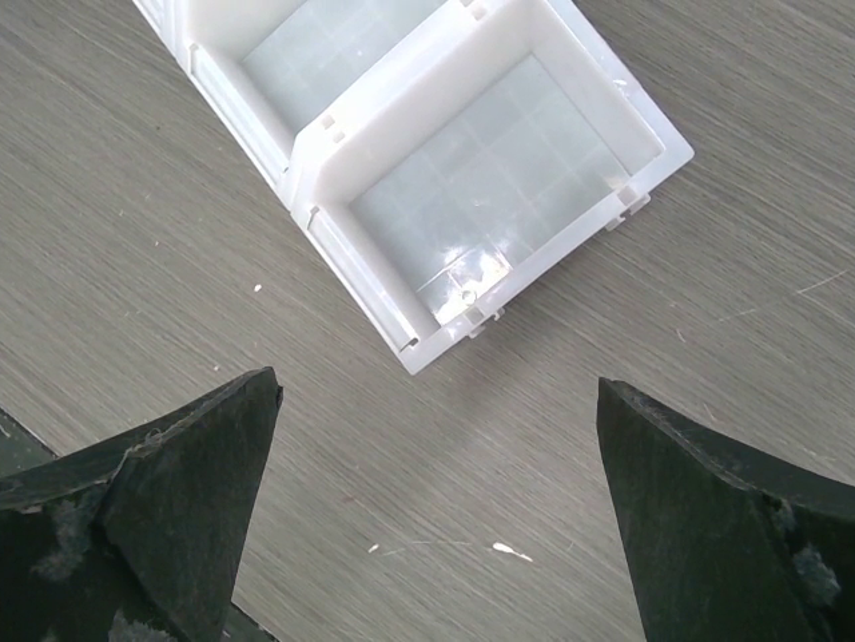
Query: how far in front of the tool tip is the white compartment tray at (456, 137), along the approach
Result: 0.228 meters
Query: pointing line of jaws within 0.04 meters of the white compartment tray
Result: no
